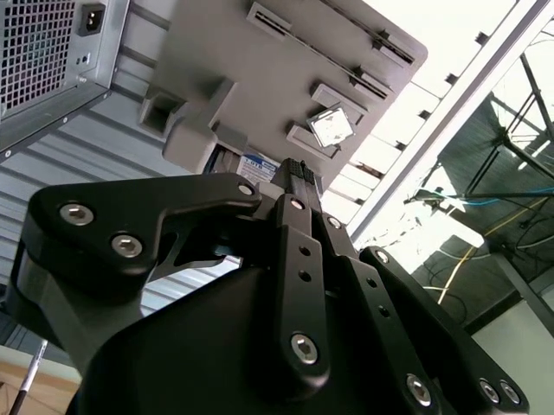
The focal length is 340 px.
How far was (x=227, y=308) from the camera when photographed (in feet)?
0.24

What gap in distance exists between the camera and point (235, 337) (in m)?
0.07

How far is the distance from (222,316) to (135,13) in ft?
1.09

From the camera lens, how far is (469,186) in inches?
47.63

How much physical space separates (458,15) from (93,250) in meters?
0.35

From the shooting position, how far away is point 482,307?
1650 mm

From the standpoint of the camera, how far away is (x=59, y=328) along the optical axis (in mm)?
72

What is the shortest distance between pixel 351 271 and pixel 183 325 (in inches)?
2.02

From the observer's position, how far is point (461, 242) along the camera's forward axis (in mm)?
1447

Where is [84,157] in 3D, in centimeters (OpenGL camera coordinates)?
(-22.2, 5.6, -39.4)

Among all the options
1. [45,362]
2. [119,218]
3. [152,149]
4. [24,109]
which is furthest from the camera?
[45,362]

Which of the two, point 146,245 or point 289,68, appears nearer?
point 146,245

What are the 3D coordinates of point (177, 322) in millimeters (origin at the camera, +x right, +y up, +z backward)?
(-19, -22, -66)

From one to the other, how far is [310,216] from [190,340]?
0.228ft

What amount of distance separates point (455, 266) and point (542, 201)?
42.2 cm

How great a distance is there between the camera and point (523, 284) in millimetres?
1199

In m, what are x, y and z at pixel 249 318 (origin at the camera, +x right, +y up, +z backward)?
(-0.006, -0.025, -0.075)

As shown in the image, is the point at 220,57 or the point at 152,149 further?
the point at 152,149

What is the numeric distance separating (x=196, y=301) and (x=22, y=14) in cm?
22.9

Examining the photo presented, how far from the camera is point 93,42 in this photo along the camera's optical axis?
30.0cm

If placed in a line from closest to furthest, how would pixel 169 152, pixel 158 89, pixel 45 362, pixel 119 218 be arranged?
pixel 119 218, pixel 169 152, pixel 158 89, pixel 45 362

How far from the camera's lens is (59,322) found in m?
0.07

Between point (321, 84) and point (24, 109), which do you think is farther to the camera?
point (321, 84)
